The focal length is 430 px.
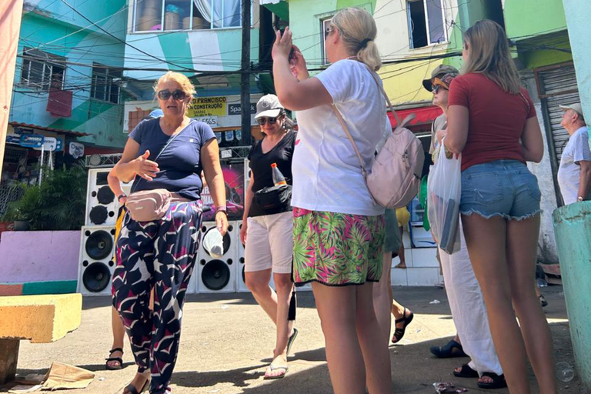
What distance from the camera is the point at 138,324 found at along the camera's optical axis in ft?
7.56

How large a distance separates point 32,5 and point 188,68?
703cm

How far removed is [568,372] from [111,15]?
2141cm

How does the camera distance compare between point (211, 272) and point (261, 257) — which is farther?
point (211, 272)

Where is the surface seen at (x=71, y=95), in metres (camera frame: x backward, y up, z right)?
(-17.75, 4.25, -9.34)

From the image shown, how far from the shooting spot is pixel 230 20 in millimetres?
16172

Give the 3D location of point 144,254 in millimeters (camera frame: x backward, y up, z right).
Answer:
(-2318, -312, -822)

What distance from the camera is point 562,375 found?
7.45 ft

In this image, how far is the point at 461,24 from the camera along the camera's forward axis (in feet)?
36.6

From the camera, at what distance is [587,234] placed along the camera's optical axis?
1.89 m

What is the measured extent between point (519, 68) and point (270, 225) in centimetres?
940

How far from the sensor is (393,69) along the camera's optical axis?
11727 mm

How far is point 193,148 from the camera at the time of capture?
8.46 feet

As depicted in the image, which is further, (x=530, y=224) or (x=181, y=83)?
(x=181, y=83)

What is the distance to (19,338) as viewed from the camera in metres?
2.37

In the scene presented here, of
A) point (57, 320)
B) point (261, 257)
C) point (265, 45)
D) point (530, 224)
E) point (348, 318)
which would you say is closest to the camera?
point (348, 318)

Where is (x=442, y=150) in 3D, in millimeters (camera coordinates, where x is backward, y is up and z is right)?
(-2062, 225, 709)

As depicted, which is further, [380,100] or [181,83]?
[181,83]

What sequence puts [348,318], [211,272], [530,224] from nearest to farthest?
1. [348,318]
2. [530,224]
3. [211,272]

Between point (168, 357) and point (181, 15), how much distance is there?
55.6ft

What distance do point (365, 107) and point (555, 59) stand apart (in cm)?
1016

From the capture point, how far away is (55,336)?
230 centimetres

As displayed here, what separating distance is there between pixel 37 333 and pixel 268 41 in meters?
15.9
